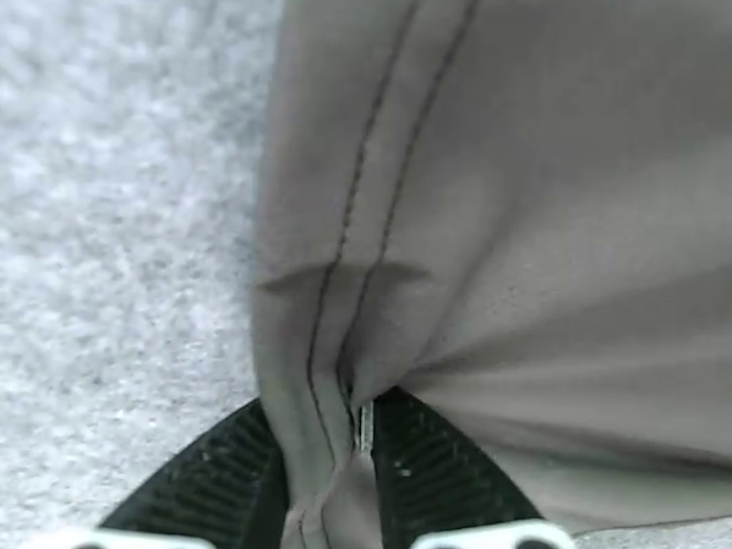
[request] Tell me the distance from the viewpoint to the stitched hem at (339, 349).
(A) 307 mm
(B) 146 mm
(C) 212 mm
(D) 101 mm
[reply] (D) 101 mm
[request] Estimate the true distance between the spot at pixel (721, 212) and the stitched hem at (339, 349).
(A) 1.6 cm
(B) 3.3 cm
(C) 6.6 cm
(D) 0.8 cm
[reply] (C) 6.6 cm
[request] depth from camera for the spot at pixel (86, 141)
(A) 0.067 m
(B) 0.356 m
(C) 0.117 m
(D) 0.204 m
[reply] (A) 0.067 m
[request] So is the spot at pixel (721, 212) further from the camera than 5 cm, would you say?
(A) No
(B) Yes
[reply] (B) Yes
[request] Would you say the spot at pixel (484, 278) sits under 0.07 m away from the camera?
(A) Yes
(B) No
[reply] (B) No
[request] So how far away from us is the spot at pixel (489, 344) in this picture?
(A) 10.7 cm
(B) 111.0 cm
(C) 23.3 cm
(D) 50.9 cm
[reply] (A) 10.7 cm
